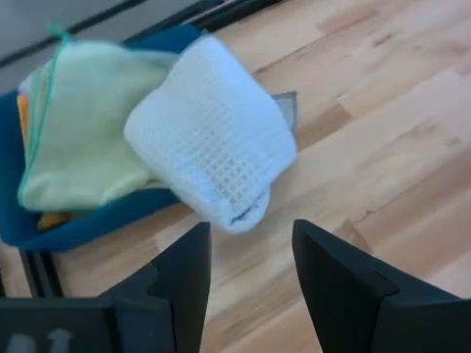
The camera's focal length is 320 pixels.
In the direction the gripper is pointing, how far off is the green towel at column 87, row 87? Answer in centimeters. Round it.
23 cm
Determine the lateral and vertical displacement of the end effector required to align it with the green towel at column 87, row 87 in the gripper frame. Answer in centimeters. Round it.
14 cm left, 3 cm up
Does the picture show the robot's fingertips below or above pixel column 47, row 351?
above
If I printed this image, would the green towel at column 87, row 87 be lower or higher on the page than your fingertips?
higher
